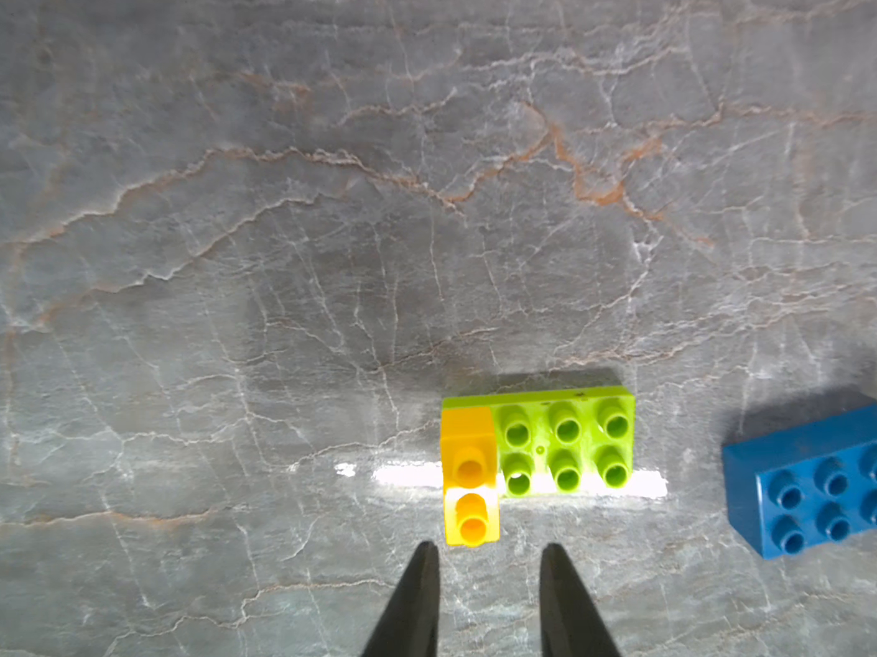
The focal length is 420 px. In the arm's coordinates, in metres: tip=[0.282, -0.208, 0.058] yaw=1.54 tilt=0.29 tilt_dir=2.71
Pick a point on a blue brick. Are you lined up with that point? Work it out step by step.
Blue brick: pixel (812, 477)
Spot straight below the gripper: (475, 512)
Error right in the picture ≈ 0.111 m
Error up in the picture ≈ -0.003 m
Picture right, in the arm's axes = (cos(yaw), sin(yaw)) = (cos(1.54), sin(1.54)) = (0.031, 1.000)
Picture up, in the arm's axes = (-sin(yaw), cos(yaw)) = (-1.000, 0.031)
Move = error right * picture right + error up * picture up = 0.111 * (0.031, 1.000) + (-0.003) * (-1.000, 0.031) = (0.006, 0.111) m
New position = tip + move = (0.282, -0.208) + (0.006, 0.111) = (0.288, -0.097) m
Distance to move = sqrt(0.006^2 + 0.111^2) = 0.111 m
Lined up (within 0.02 m)? 0.111 >= 0.02, so no
